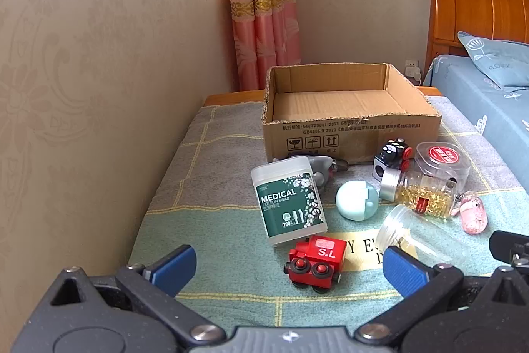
Prompt: What's the 3D distance the cardboard box located at (305, 122) to the red toy train located at (315, 259)?
Response: 17.3cm.

Prompt: Before I do anything, I need to know how wide the red toy train located at (315, 259) is.
Response: 5.1cm.

Prompt: When you look at this photo, can you tell me which of the two, the red toy train located at (315, 259) or the cardboard box, is positioned farther away from the camera that took it?
Response: The cardboard box.

